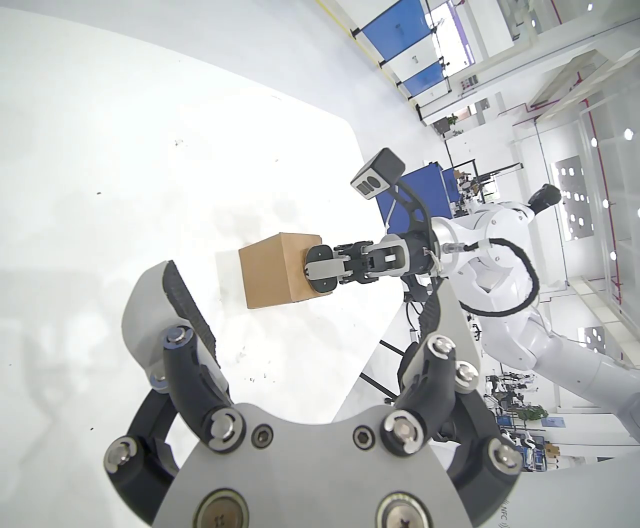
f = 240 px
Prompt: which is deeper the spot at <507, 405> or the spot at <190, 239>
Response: the spot at <507, 405>

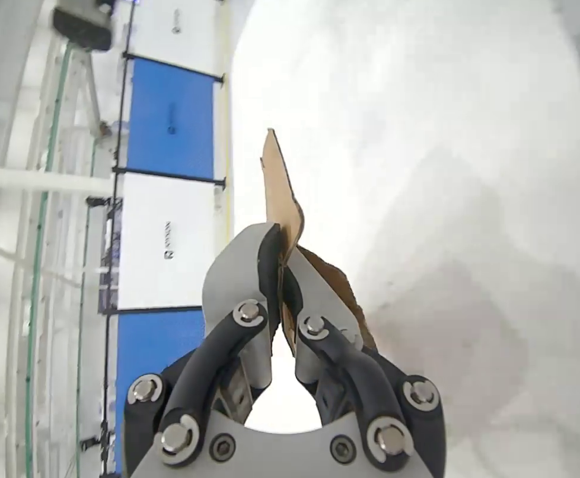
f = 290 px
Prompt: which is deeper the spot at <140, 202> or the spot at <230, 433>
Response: the spot at <140, 202>

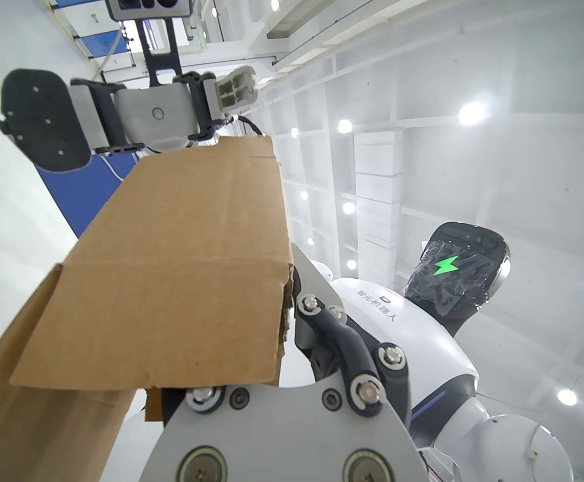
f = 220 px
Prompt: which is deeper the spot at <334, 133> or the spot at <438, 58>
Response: the spot at <334, 133>

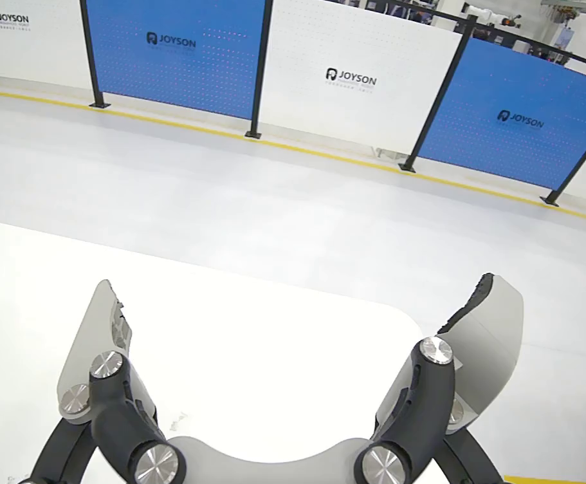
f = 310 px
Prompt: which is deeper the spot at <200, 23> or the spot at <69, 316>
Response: the spot at <200, 23>

